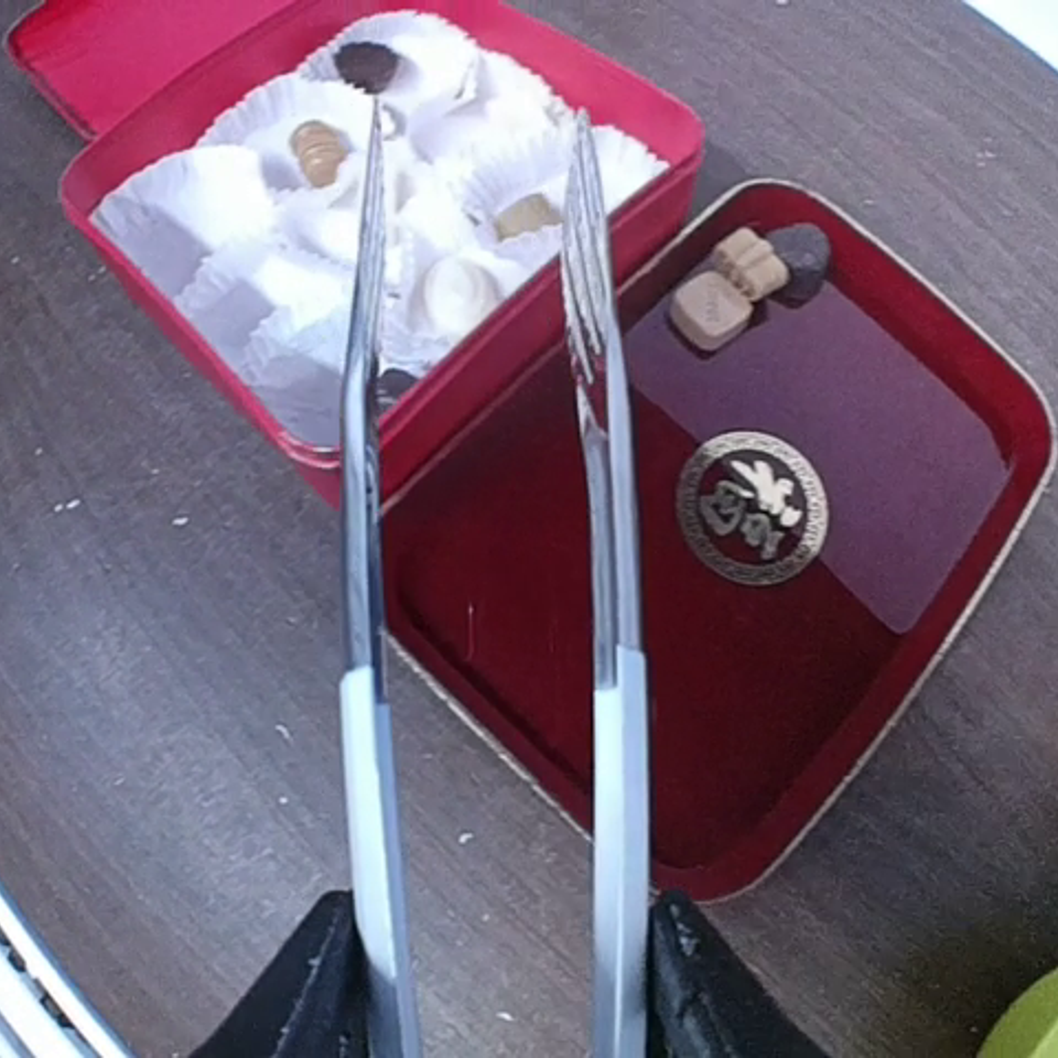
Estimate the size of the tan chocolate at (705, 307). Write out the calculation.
True size ≈ 2.7 cm
Endpoints: (682, 284), (734, 336)
Apparent size = √((734 - 682)² + (336 - 284)²) = 74 px
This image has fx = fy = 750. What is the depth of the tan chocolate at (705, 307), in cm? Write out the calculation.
Distance = focal length · true size / apparent size = 750 · 2.7 / 74 = 27.4 cm
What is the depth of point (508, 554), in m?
0.25
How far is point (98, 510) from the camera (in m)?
0.26
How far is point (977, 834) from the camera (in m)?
0.22
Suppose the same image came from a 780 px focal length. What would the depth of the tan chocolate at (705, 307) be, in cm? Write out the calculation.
Distance = focal length · true size / apparent size = 780 · 2.7 / 74 = 28.5 cm
